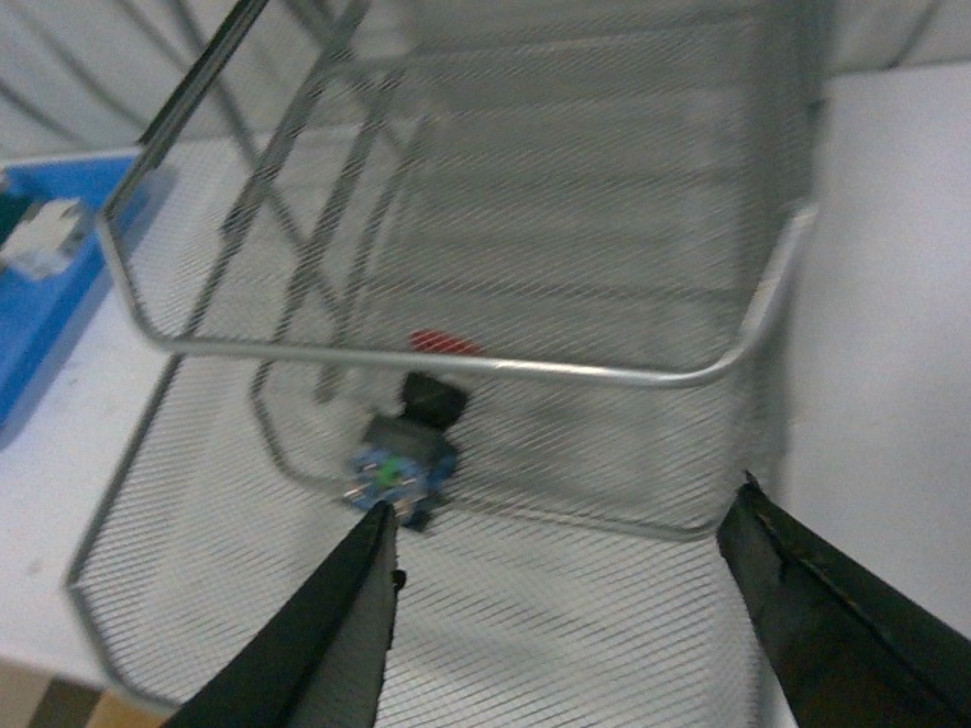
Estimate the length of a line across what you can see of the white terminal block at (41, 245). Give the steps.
Real size ≈ 8.7 cm
Opposite edges: (21, 273), (77, 199)
Size in pixels = sqrt((77 - 21)^2 + (273 - 199)^2) = 93 px
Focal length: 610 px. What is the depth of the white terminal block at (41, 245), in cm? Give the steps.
Distance = focal length * real size / size in pixels = 610 * 8.7 / 93 = 57.1 cm
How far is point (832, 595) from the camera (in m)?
0.075
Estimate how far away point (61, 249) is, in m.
0.549
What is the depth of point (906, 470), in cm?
29.7
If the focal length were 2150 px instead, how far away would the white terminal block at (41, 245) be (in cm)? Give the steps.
Distance = focal length * real size / size in pixels = 2150 * 8.7 / 93 = 201.1 cm
